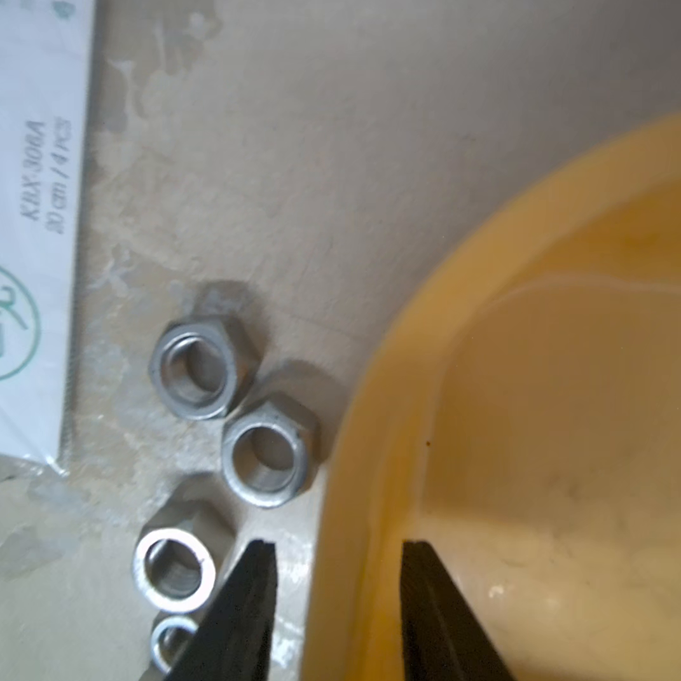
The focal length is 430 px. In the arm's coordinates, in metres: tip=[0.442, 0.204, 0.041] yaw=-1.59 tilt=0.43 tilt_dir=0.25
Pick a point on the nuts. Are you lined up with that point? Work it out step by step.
Nuts: pixel (268, 449)
Spot straight below the gripper: (351, 515)
Error right in the image ≈ -0.023 m
Error up in the image ≈ 0.017 m
Image right, in the arm's axes = (cos(yaw), sin(yaw)) = (cos(-1.59), sin(-1.59)) = (-0.019, -1.000)
Image up, in the arm's axes = (-sin(yaw), cos(yaw)) = (1.000, -0.019)
Move = error right × image right + error up × image up = -0.023 × (-0.019, -1.000) + 0.017 × (1.000, -0.019) = (0.017, 0.023) m
Target = tip + move = (0.442, 0.204) + (0.017, 0.023) = (0.459, 0.227) m
Length of the move = √(0.017² + 0.023²) = 0.029 m
Lined up (within 0.02 m)? 0.029 ≥ 0.02, so no
